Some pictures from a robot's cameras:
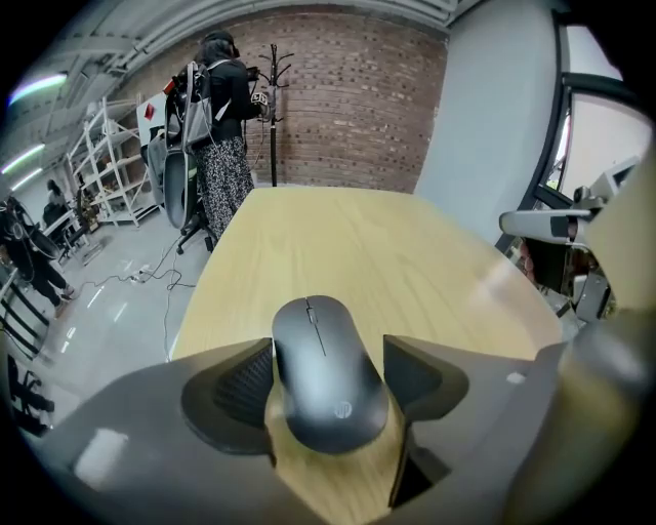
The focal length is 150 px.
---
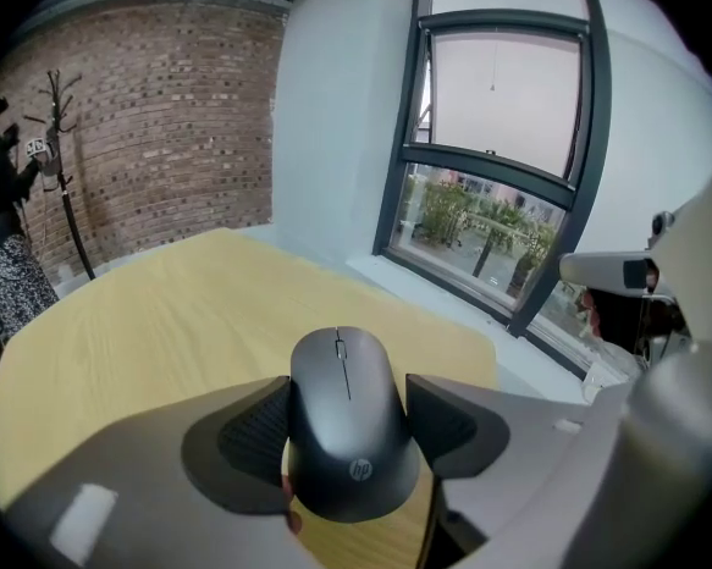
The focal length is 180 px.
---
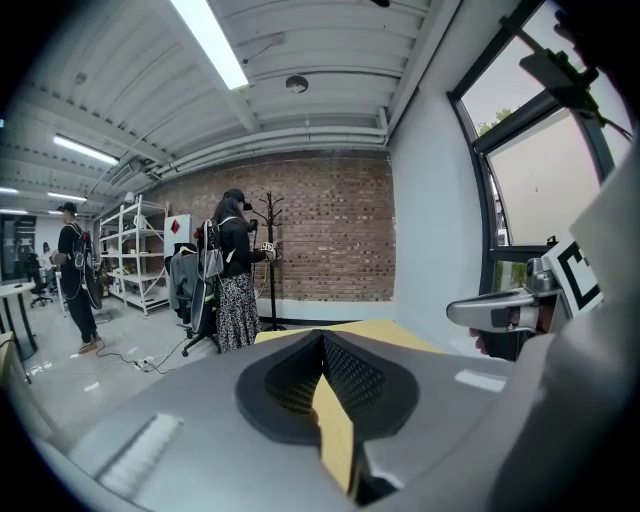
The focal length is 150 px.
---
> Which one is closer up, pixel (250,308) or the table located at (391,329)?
The table located at (391,329)
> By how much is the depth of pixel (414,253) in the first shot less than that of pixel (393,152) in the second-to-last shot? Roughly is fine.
66 centimetres
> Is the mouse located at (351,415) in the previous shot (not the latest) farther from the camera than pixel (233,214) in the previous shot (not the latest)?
No
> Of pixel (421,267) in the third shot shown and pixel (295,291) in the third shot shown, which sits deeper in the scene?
Pixel (295,291) in the third shot shown
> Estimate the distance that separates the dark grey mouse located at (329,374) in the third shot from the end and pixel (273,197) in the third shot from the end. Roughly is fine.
38 centimetres
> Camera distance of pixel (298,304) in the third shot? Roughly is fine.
204 centimetres
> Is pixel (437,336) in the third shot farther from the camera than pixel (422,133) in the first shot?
No
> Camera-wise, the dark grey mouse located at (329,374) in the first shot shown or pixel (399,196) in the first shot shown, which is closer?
The dark grey mouse located at (329,374) in the first shot shown
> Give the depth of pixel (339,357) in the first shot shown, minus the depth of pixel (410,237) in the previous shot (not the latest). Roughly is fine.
-113 centimetres
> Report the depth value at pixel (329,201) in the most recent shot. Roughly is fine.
195 centimetres
